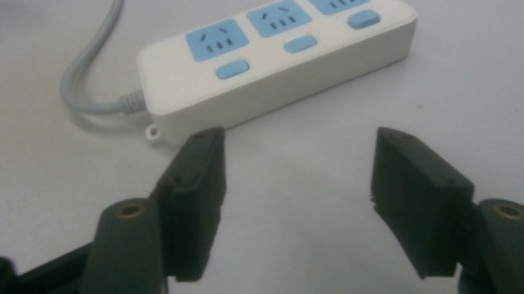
The power strip @ (x=233, y=69) — real length? Roughly is fine. Roughly 164 mm
